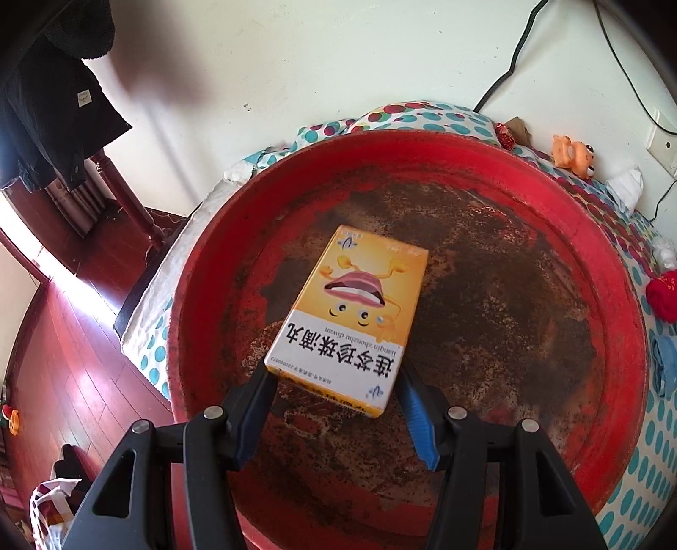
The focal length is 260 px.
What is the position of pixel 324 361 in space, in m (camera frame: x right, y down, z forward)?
(-0.004, 0.027, 0.099)

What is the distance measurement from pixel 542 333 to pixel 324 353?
0.479 ft

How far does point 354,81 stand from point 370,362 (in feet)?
1.412

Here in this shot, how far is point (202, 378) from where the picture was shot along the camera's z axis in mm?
118

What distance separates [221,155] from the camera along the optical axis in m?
0.601

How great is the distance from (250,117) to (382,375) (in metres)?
0.591

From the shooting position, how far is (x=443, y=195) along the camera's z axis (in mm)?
203

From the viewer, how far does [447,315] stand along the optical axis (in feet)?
0.482

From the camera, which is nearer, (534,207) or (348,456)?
(348,456)

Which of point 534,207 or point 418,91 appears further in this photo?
point 418,91

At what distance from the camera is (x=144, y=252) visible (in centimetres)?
111.4

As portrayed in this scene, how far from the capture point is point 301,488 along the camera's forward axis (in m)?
0.103

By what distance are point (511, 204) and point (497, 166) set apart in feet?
0.128

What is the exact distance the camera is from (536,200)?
0.594 ft

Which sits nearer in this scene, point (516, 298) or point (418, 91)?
point (516, 298)

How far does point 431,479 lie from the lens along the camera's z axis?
99 mm

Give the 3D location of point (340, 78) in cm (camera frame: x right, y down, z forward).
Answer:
(1.0, -35.2, 32.3)

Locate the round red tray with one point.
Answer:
(605,271)
